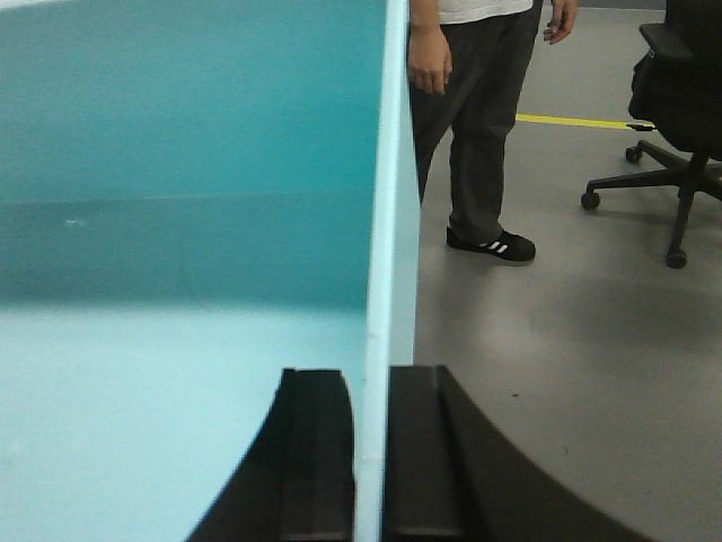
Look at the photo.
Operator: Need depth of pixel <443, 465> from the camera. Measure in cm.
Robot: 8.8 centimetres
Operator: Need depth of pixel <269, 64> from the camera. Measure in cm.
Robot: 22.9 centimetres
Operator: Need depth of the blue bin at pixel <169, 226> from the camera. Measure in cm.
Robot: 24.1 centimetres
